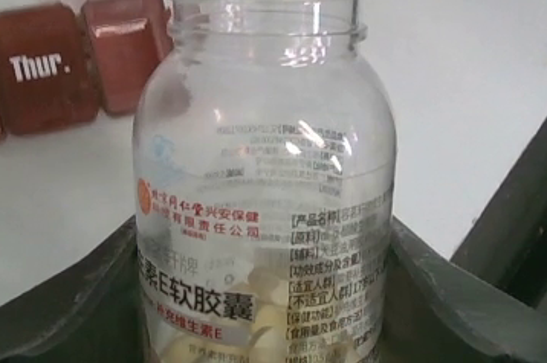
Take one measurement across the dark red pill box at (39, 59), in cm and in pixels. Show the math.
Actual span ≈ 3.9 cm
Edges: (28, 7), (55, 129)
Span in the image = √((55 - 28)² + (129 - 7)²) = 125 px
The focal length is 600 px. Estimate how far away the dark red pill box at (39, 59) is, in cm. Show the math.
Distance from the camera = focal length · actual span / span in the image = 600 · 3.9 / 125 = 18.7 cm
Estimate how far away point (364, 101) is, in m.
0.107
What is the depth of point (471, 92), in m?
0.249
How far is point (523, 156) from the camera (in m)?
0.257
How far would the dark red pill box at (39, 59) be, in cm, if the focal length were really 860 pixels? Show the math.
Distance from the camera = focal length · actual span / span in the image = 860 · 3.9 / 125 = 26.8 cm
